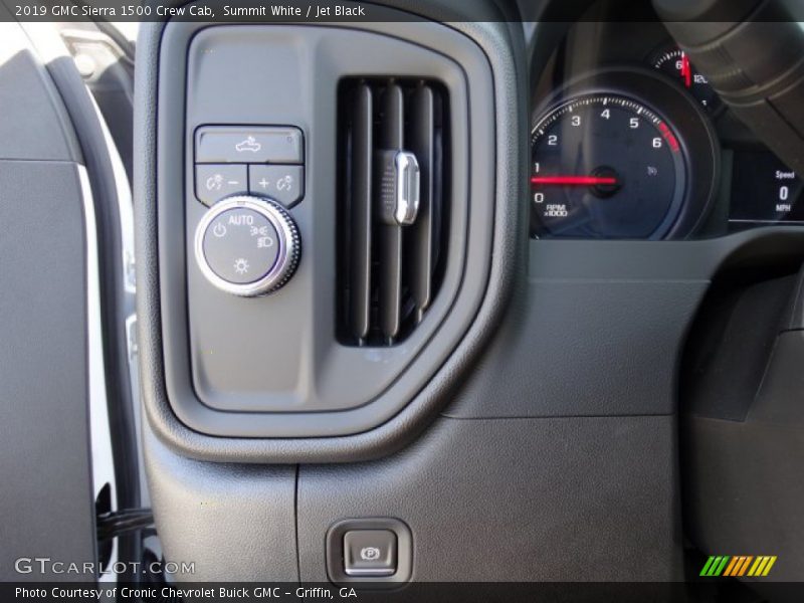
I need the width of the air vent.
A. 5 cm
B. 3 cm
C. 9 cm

A

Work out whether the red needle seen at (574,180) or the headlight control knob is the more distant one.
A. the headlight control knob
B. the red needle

B

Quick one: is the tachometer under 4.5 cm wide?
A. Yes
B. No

B

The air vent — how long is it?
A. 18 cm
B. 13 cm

B

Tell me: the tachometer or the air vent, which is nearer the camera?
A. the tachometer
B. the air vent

B

